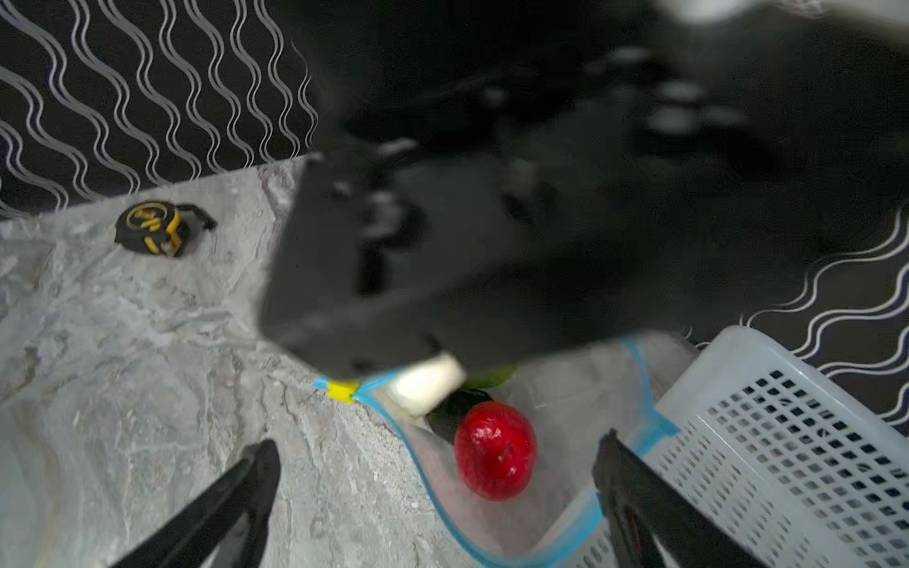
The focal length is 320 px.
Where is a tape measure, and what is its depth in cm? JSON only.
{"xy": [152, 229], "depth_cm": 36.1}
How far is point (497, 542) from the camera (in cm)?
26.3
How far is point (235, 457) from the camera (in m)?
0.271
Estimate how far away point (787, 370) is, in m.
0.294
